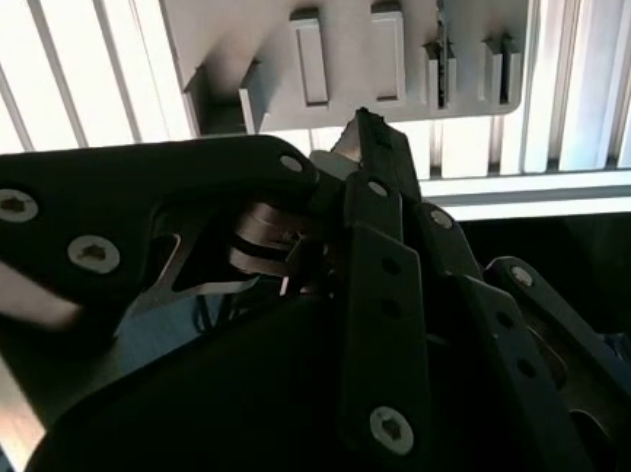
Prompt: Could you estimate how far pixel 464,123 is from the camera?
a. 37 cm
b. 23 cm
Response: a. 37 cm

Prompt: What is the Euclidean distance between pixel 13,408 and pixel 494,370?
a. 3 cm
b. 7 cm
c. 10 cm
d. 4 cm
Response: b. 7 cm

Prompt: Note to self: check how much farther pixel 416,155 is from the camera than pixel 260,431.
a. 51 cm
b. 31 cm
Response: b. 31 cm

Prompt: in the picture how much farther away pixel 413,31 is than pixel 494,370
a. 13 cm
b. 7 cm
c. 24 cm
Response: c. 24 cm

